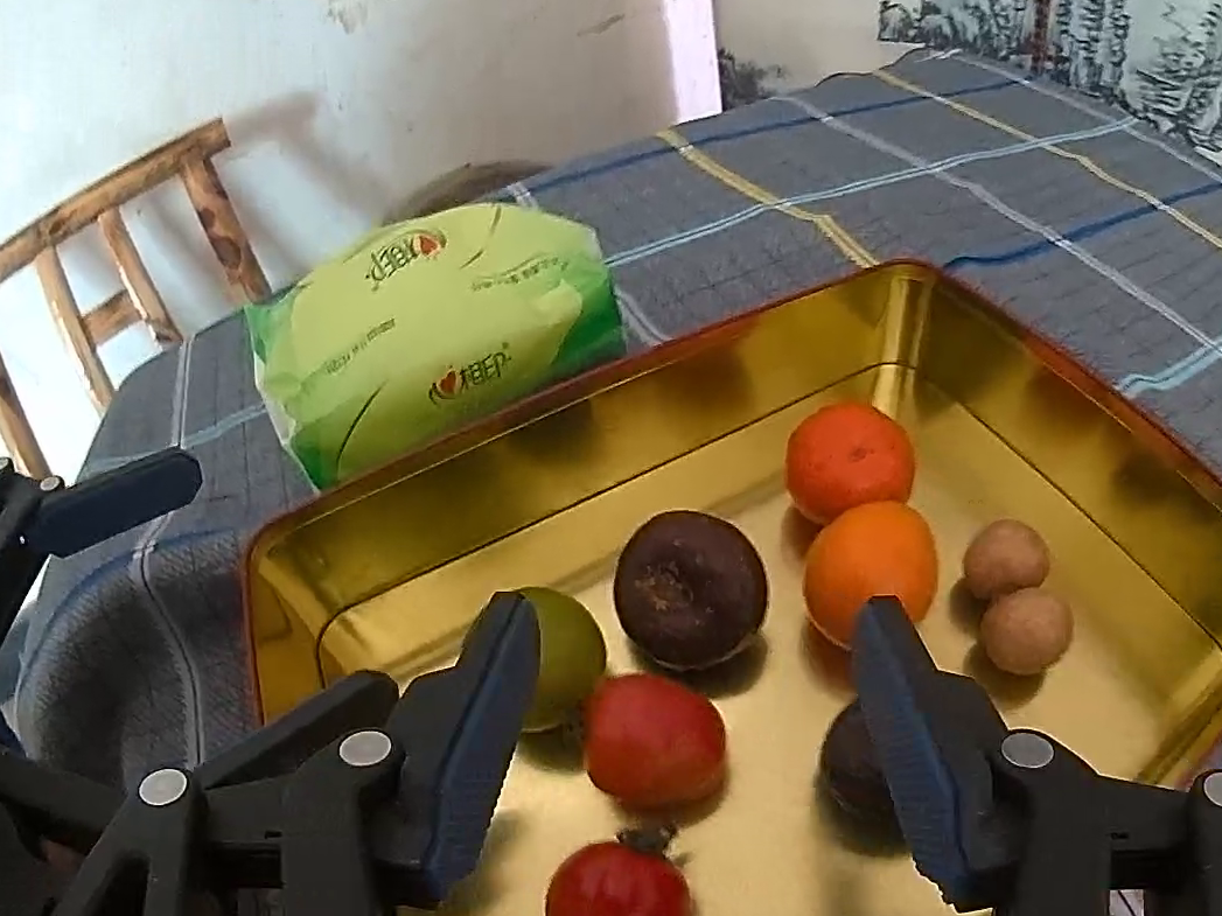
[request] Which way does the red tomato at column 653, row 733 have to go in the picture to reach the green tissue pack? Up or down?
a. down b. up
[reply] b
[request] is the red tomato at column 653, row 733 left or right of the green tissue pack in this picture?
a. right b. left
[reply] a
[request] Horizontally, relative to the dark brown fruit at column 691, row 580, is the green tissue pack left or right in the picture?
a. left b. right
[reply] a
[request] Would the dark brown fruit at column 691, row 580 be narrow enough to fit between fingers spread 8 cm apart?
a. Yes b. No
[reply] a
[request] Looking at the frame, which way is the red tomato at column 653, row 733 from the dark brown fruit at column 691, row 580, up or down?
a. up b. down
[reply] b
